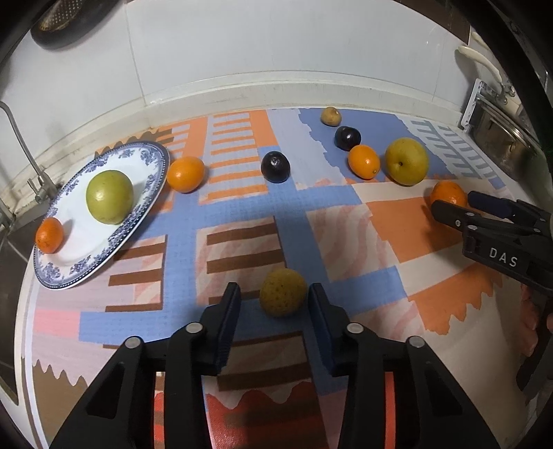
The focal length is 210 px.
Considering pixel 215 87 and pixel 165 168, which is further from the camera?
pixel 215 87

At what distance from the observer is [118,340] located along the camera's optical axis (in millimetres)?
103

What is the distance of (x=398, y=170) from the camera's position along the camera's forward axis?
0.173 metres

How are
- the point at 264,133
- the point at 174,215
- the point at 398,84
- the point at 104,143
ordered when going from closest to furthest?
the point at 174,215
the point at 264,133
the point at 104,143
the point at 398,84

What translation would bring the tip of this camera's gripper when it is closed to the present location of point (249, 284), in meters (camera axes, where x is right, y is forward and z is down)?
(-0.016, 0.000, -0.003)

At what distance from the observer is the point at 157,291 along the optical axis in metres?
0.127

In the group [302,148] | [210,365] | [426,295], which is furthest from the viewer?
[302,148]

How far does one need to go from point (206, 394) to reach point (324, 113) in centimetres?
31.5

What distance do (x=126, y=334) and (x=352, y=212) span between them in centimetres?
19.4

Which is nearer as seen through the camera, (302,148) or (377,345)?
(377,345)

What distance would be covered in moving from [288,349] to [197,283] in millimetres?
71

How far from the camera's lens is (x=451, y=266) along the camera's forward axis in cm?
13.1

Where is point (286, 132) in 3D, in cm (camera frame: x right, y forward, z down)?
(1.6, 24.2, -12.6)

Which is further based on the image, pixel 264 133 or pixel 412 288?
pixel 264 133

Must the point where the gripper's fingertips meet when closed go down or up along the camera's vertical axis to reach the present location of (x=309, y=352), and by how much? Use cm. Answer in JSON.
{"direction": "down", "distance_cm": 3.1}

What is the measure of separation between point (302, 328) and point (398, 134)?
1.006 feet

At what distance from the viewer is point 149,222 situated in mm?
163

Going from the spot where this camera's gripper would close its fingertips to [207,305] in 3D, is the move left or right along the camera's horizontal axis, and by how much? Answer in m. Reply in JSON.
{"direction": "left", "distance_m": 0.041}

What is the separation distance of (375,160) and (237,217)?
135 mm

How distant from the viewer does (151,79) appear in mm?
223

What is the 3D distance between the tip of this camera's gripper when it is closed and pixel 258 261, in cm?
2.2

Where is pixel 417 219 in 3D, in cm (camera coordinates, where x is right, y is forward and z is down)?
(13.0, 16.1, -1.4)

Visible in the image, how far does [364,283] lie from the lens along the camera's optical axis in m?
0.129

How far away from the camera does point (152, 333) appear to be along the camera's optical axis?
0.110 metres

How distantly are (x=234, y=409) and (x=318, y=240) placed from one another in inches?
4.86

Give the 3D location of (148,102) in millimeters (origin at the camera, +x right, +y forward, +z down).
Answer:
(-204, 252, -216)

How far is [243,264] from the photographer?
0.140 m
